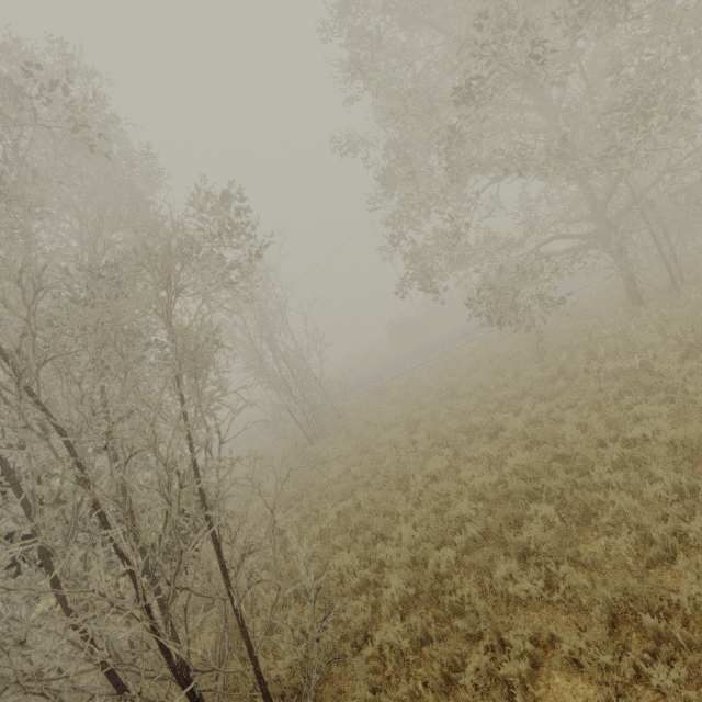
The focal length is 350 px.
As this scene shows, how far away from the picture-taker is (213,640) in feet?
23.0

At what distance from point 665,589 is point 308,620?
18.3ft

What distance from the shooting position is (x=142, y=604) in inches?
145

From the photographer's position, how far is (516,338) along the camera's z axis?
652 inches

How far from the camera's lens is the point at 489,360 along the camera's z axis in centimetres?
1590

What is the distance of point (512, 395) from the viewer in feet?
35.5

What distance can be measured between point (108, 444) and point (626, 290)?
15602 mm

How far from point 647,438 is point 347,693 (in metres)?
6.86

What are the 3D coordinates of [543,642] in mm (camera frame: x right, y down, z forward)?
(2537, 3837, 4625)

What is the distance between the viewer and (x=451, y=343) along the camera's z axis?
2233 centimetres

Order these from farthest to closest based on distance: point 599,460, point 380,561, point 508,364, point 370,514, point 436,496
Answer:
point 508,364
point 370,514
point 436,496
point 380,561
point 599,460

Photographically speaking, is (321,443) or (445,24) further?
(321,443)

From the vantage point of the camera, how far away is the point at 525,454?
7.44 metres

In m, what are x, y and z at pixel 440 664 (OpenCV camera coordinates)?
(1.21, 4.25, 4.77)

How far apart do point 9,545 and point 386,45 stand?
44.3ft

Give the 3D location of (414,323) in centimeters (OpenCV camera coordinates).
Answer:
(604, -268, 3359)

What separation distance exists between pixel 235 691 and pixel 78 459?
5303 millimetres

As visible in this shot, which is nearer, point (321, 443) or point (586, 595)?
point (586, 595)

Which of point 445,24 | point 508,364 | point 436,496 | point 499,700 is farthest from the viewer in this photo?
point 508,364

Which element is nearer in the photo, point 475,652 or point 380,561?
point 475,652

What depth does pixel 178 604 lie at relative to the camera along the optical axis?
925 centimetres

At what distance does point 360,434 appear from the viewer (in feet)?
47.7

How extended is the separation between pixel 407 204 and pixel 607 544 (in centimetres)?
1240
